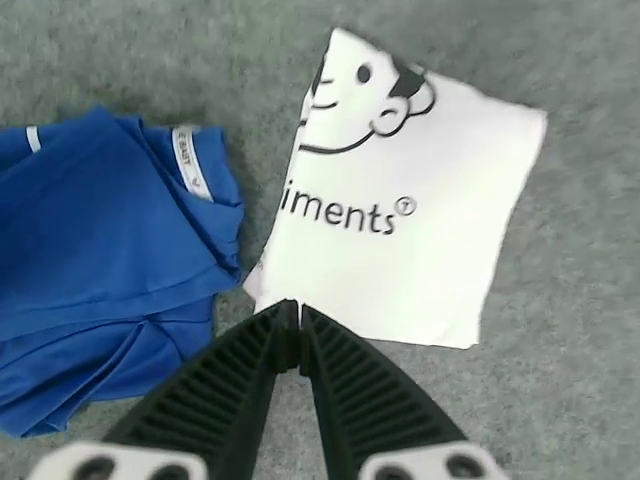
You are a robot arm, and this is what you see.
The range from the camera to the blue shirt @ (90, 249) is 24 cm.
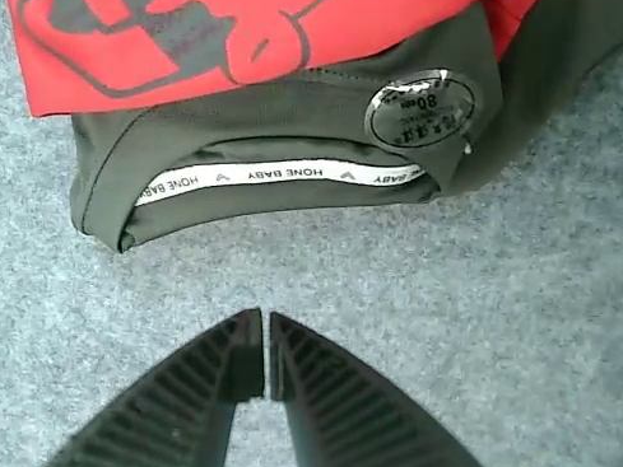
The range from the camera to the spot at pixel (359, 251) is 24 cm.
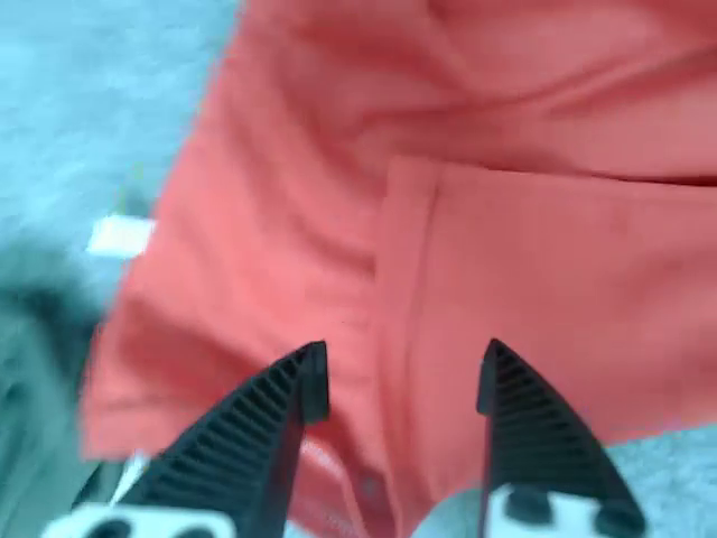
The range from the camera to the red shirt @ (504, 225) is 18 cm.
